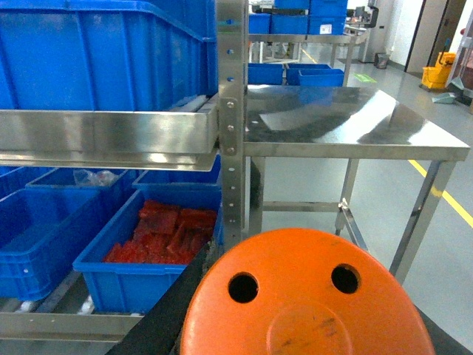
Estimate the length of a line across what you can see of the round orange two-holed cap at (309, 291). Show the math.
True size ≈ 5.0 cm
Endpoints: (196, 291), (404, 291)
Size in pixels = 404 - 196 = 208 px
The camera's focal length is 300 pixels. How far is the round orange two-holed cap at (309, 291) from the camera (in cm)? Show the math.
Distance = focal length * true size / size in pixels = 300 * 5.0 / 208 = 7.2 cm
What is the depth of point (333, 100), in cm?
107.7
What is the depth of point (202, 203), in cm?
114.5
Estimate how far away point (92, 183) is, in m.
1.409
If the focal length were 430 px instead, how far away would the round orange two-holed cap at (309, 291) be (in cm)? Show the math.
Distance = focal length * true size / size in pixels = 430 * 5.0 / 208 = 10.3 cm
